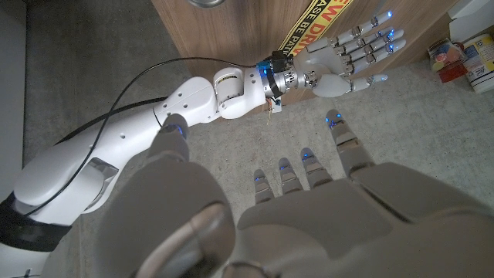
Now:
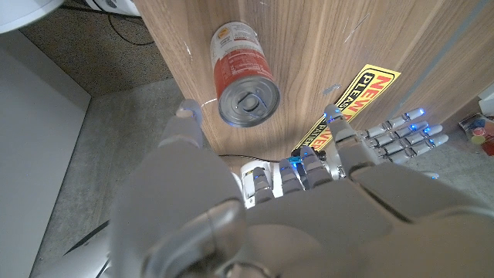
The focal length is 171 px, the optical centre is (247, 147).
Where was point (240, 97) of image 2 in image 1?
out of view
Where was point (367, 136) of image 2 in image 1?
[337, 43]
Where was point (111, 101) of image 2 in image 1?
[56, 12]
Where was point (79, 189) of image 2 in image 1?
[46, 117]
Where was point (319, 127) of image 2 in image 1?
[293, 38]
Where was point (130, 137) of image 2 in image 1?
[91, 60]
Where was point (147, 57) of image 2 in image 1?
out of view
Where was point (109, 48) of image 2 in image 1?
out of view
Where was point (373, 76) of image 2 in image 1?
out of view
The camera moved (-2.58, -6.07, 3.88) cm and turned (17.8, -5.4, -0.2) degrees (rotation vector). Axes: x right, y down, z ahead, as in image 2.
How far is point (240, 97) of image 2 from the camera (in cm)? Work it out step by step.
In image 1: out of view, so can't triangulate
Depth: about 17.3 cm
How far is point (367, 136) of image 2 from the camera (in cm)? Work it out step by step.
In image 1: (337, 43)
Lens distortion: small, but non-square pixels can throw off triangulation
Depth: about 34.4 cm
